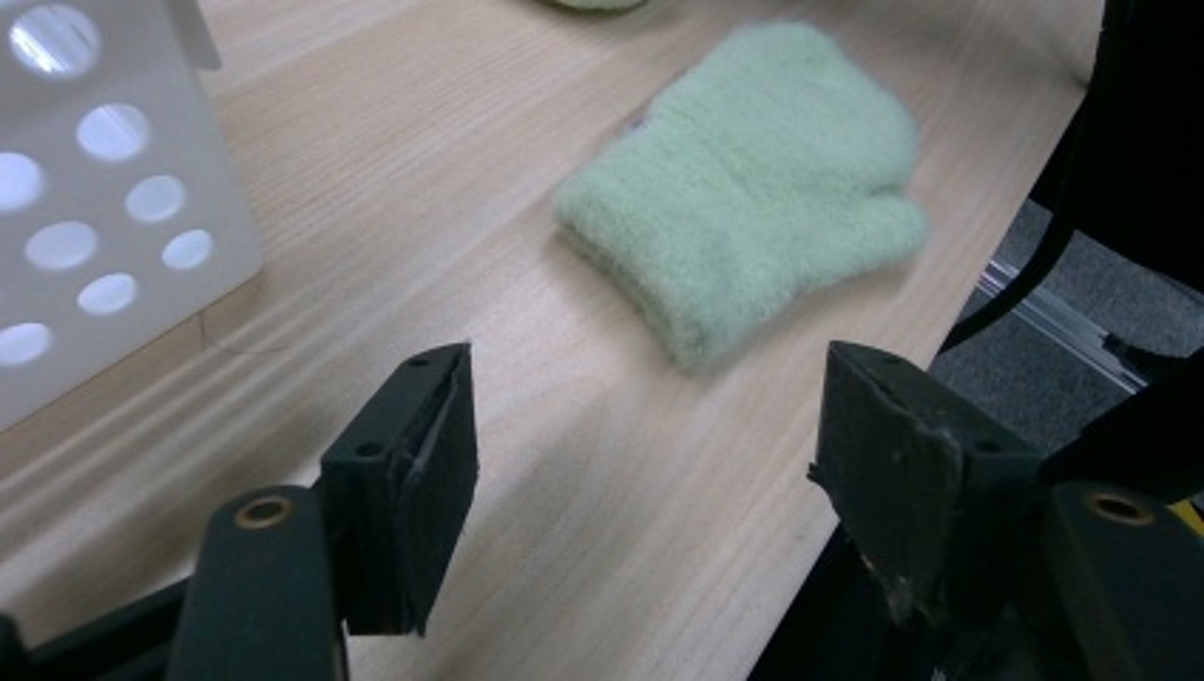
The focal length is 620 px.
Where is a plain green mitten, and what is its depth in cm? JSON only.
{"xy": [745, 183], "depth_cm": 15.9}
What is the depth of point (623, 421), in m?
0.14
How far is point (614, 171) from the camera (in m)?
0.15
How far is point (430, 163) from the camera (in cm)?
16.6
